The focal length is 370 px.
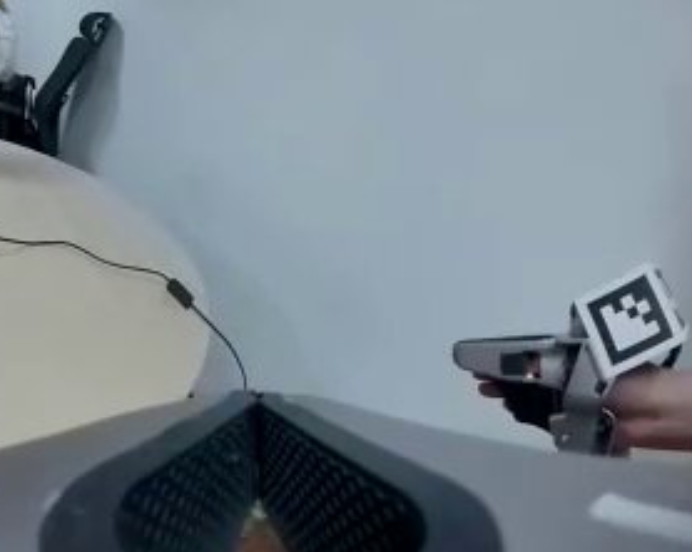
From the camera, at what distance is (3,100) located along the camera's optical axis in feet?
3.59

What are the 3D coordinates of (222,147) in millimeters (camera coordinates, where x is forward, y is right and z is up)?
(1113, -387, 412)

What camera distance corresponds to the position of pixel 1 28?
0.34m

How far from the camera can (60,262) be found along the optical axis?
49.6 centimetres

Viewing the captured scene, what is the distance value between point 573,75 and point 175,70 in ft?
4.18

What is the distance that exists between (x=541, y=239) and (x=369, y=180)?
0.42 m

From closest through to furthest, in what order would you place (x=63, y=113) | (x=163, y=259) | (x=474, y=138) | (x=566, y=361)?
(x=566, y=361), (x=163, y=259), (x=474, y=138), (x=63, y=113)

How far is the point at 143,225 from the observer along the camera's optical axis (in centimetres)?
76.3

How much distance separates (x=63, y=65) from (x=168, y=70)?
0.75 meters

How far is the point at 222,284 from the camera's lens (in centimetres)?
116.1

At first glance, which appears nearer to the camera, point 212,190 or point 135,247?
point 135,247

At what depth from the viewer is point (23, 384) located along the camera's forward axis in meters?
0.31

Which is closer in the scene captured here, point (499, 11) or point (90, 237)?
point (90, 237)

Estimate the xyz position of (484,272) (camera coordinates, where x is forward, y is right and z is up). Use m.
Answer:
(0.864, 0.311, 0.004)

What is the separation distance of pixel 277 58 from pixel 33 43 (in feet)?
7.34

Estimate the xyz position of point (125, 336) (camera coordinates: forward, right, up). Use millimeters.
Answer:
(472, -304, -96)

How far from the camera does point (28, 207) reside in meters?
0.55

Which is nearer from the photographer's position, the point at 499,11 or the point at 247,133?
the point at 499,11

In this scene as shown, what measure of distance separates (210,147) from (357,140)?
1.704ft

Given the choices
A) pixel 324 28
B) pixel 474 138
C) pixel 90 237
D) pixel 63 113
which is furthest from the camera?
pixel 63 113

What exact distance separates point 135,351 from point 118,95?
1433mm

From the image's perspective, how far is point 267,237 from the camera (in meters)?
1.08

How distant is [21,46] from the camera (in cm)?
179.3
